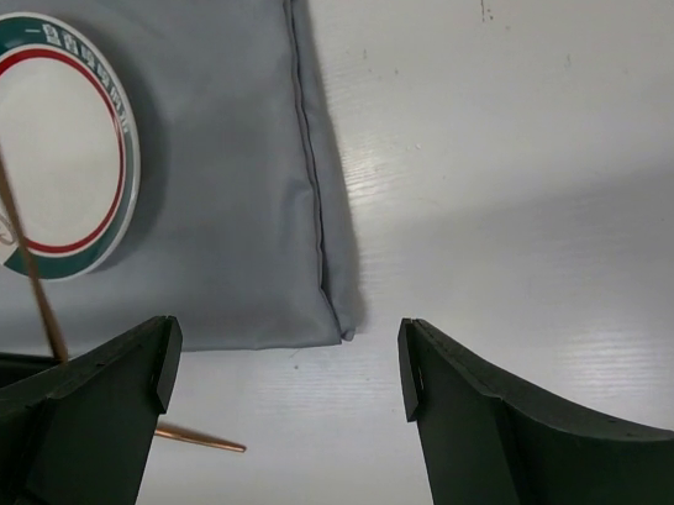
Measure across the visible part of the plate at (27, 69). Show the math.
Actual span ≈ 19.1 cm
Opposite edges: (38, 14), (38, 267)
Span in pixels = 267 − 14 = 253 px
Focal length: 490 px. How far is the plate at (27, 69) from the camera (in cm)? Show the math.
Depth = focal length × actual span / span in pixels = 490 × 19.1 / 253 = 37.0 cm
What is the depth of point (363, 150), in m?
0.308
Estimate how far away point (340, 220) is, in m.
0.317
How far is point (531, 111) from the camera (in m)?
0.274
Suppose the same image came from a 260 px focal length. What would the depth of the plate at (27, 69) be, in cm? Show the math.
Depth = focal length × actual span / span in pixels = 260 × 19.1 / 253 = 19.6 cm
